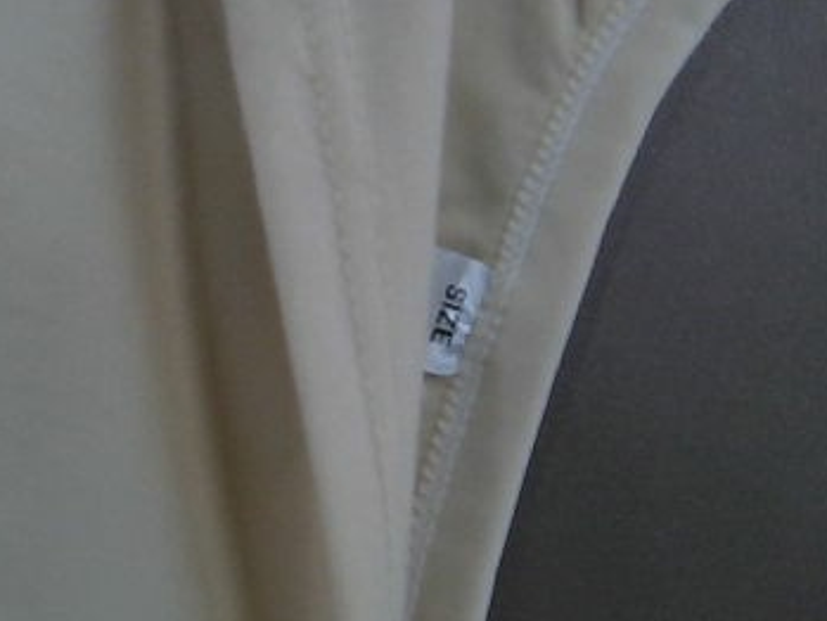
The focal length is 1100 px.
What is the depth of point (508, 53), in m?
0.19
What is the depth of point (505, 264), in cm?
18.4
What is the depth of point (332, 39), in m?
0.17
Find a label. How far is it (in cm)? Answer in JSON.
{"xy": [460, 280], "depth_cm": 18.3}
